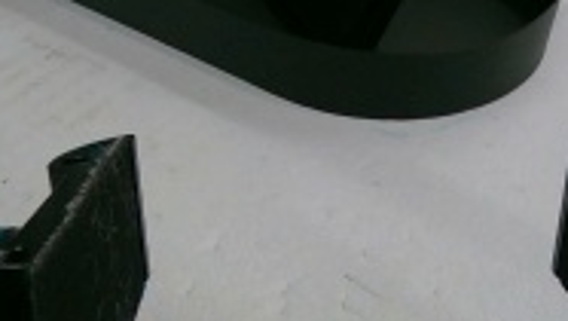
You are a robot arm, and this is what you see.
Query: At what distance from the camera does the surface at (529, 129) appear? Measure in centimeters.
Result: Maybe 25.3 cm.
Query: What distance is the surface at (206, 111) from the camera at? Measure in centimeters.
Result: It's 26.3 cm away.
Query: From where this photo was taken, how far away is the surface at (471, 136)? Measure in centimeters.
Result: That's 25.0 cm.
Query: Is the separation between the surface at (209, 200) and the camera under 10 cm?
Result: nope
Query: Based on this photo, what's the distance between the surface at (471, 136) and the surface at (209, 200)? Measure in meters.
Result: Around 0.102 m.
